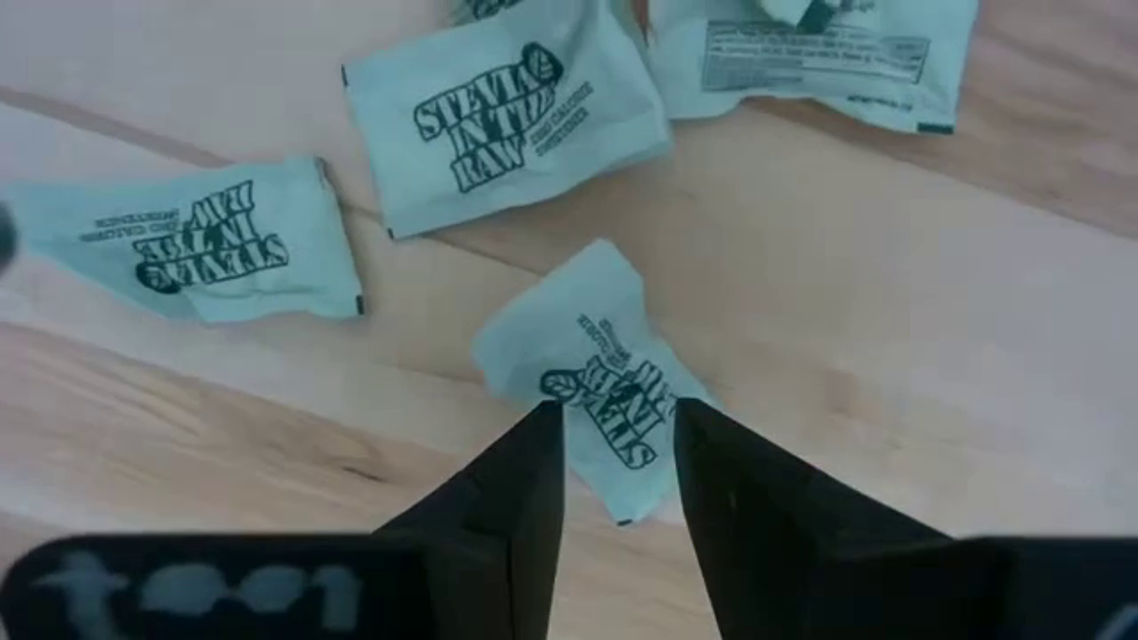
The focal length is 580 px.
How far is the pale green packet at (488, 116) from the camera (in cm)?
11.1
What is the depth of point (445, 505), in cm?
6.6
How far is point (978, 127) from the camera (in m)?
0.114
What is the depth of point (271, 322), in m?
0.122
